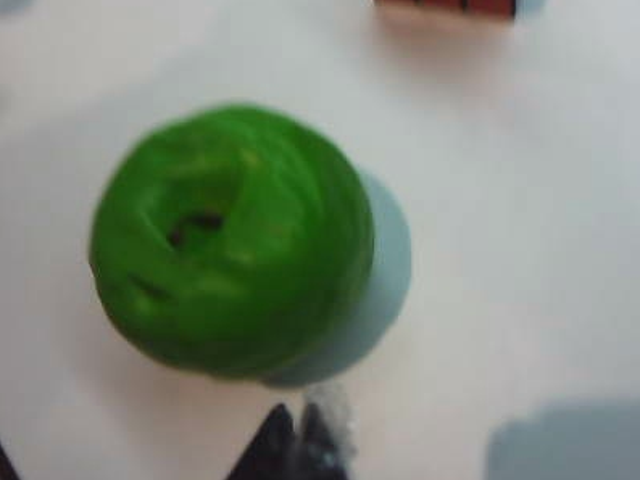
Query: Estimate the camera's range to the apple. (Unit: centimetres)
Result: 18.8cm
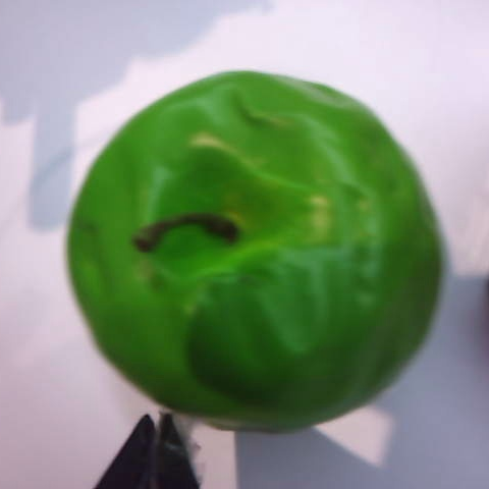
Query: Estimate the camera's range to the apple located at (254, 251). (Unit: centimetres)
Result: 7.7cm
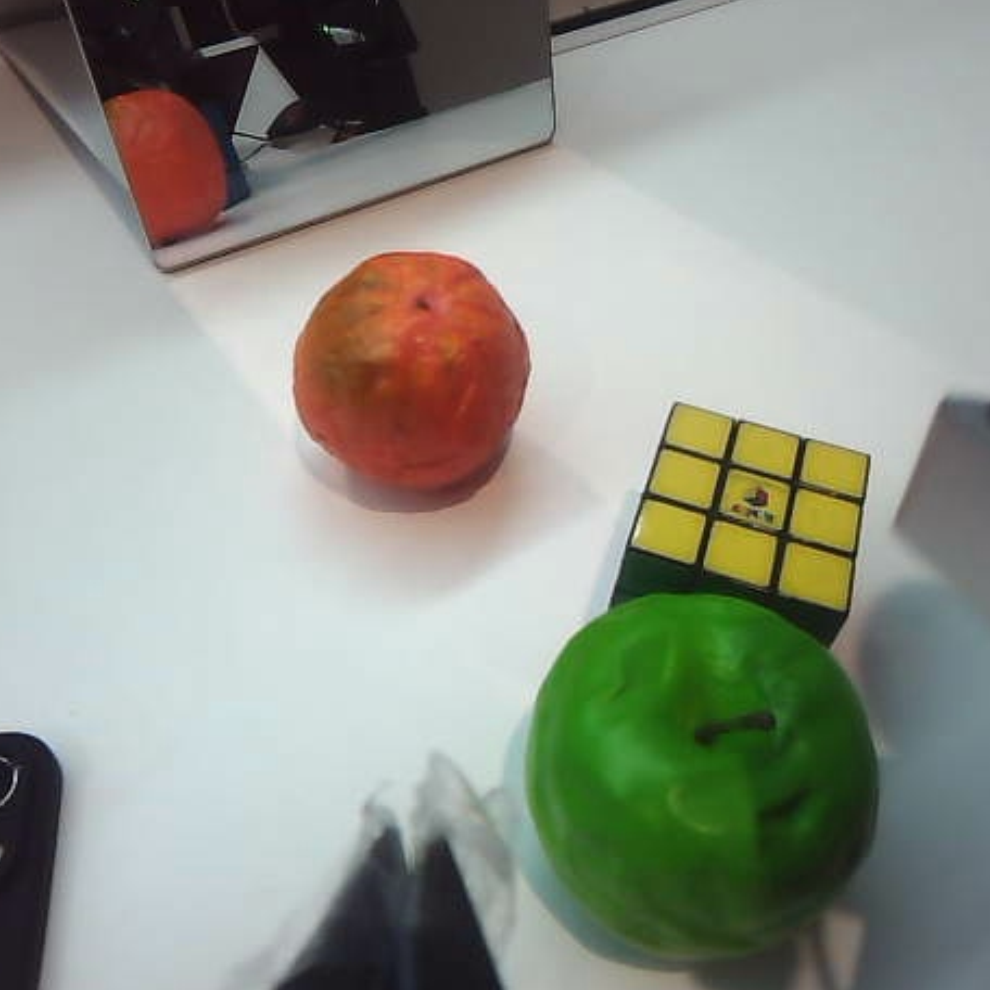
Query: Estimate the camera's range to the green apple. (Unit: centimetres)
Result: 19.8cm
